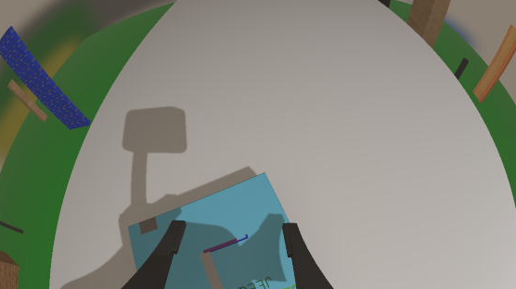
Pixel (213, 21) — how much sideways and how much up or down to line up in millimetres? left 60 mm, up 195 mm
In the tool frame, where vertically is pixel (279, 95) compared with the gripper's line of pointing in millimetres? up 59 mm
For alignment with the box at (225, 258), how much vertical motion in the tool frame does the gripper need in millimetres? down 26 mm
How far to the side of the end effector does the box at (225, 258) lie in millimetres? left 5 mm
